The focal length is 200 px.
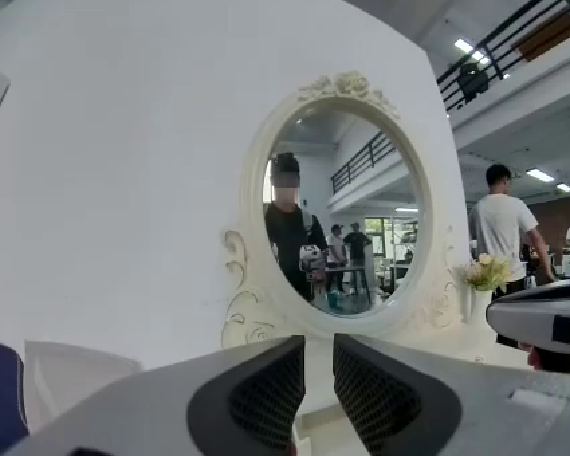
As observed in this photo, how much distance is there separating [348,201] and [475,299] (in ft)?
1.738

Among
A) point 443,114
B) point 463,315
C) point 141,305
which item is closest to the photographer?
point 141,305

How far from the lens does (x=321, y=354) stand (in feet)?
1.343

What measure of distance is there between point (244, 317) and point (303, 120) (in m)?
0.482

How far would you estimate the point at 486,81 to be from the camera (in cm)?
168.3

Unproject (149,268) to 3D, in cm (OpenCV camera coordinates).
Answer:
(-29.4, 8.5, 40.5)

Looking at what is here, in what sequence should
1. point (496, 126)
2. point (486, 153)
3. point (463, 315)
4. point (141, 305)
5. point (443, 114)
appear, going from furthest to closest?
1. point (486, 153)
2. point (496, 126)
3. point (443, 114)
4. point (463, 315)
5. point (141, 305)

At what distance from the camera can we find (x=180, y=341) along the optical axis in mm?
401

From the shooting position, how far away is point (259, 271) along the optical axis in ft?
1.342

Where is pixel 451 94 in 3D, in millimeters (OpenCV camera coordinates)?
(2476, -2133, 2158)

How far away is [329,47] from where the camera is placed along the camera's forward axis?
507mm

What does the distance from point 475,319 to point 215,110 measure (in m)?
0.954

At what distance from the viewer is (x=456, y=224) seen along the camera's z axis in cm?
52.2

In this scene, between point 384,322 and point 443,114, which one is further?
point 443,114

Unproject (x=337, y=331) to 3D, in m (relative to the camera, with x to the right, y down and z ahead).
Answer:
(0.109, 0.230, 0.403)

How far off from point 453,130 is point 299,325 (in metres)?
3.187

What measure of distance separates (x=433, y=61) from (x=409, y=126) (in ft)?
15.775

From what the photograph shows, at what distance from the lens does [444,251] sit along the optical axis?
464 millimetres

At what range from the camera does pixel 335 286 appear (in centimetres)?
45.2

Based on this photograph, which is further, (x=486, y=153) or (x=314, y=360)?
(x=486, y=153)

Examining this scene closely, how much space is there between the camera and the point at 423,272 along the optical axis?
45.3 centimetres

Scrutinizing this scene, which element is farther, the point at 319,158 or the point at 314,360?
the point at 319,158

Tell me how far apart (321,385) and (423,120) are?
82.3 cm
